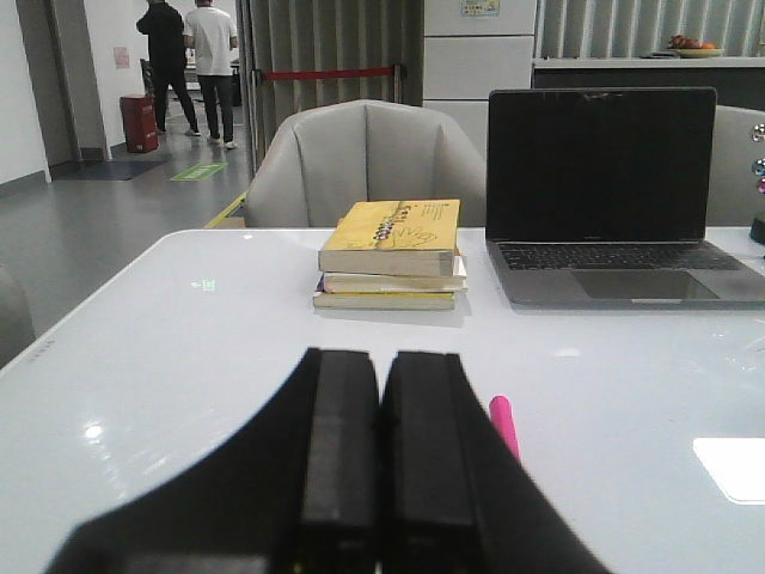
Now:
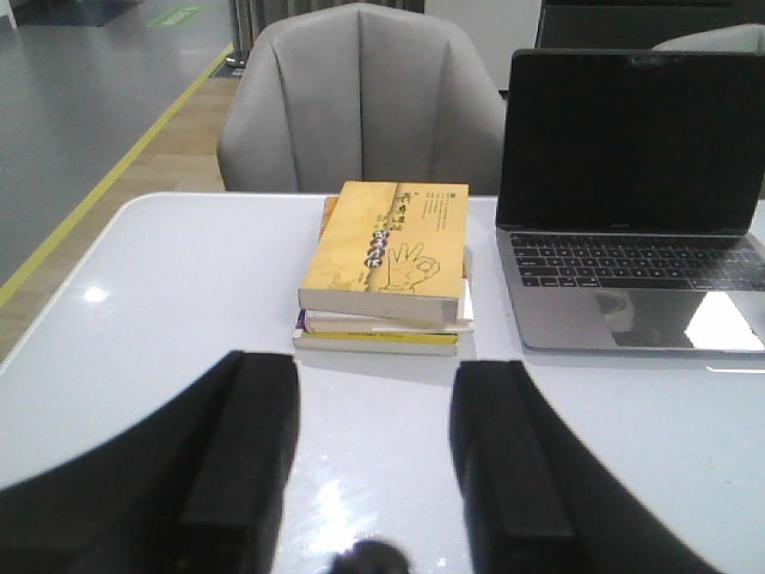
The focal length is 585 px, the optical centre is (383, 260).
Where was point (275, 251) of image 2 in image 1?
[295, 258]
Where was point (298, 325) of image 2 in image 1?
[317, 290]
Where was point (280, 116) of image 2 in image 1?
[298, 185]
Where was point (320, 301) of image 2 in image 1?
[337, 262]
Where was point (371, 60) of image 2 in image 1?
[375, 142]
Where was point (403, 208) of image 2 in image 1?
[405, 212]
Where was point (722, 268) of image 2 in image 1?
[681, 258]
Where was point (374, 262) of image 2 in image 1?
[382, 237]
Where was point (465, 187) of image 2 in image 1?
[456, 201]
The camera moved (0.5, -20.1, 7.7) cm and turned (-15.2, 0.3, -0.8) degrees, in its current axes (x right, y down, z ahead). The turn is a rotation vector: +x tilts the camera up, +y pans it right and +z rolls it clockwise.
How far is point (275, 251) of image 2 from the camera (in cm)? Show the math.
Match in image 1: (295, 258)
Lens distortion: small
With the camera's turn undone = (295, 258) rotated by (15.2, -0.3, 0.8) degrees = (290, 98)
Parallax in y = 98 - 251 = -153 px
Pixels from centre = 98 - 260 = -162 px
Depth = (focal length * move down - pixels from centre * move ahead) / parallax = (585 * (-20.1) - (-162) * 7.7) / (-153) = (-11758.5 - (-1247.4)) / (-153) = -10511.1 / (-153) = 68.7 cm
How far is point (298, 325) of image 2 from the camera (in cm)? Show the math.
Match in image 1: (317, 290)
Lens distortion: small
With the camera's turn undone = (317, 290) rotated by (15.2, -0.3, 0.8) degrees = (313, 132)
Parallax in y = 132 - 325 = -193 px
Pixels from centre = 132 - 260 = -128 px
Depth = (focal length * move down - pixels from centre * move ahead) / parallax = (585 * (-20.1) - (-128) * 7.7) / (-193) = (-11758.5 - (-985.6)) / (-193) = -10772.9 / (-193) = 55.8 cm
